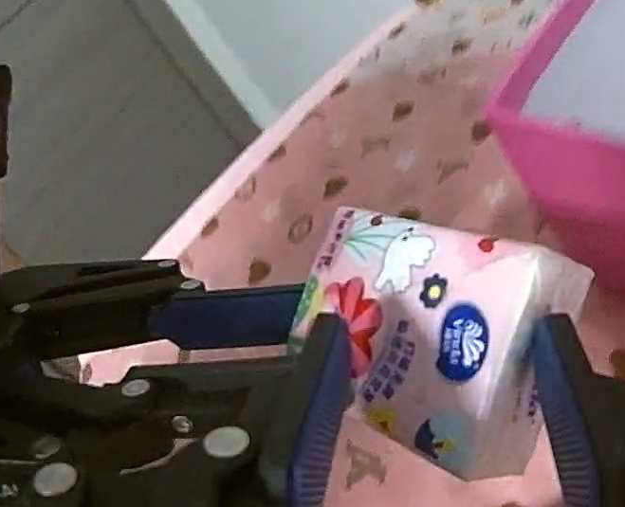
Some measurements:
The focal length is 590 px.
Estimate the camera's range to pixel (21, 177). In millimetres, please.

1298 mm.

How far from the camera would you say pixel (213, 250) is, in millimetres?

426 mm.

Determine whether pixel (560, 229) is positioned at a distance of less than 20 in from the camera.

Yes.

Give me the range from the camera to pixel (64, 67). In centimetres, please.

125.7 cm.

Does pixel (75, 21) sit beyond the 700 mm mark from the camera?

Yes.

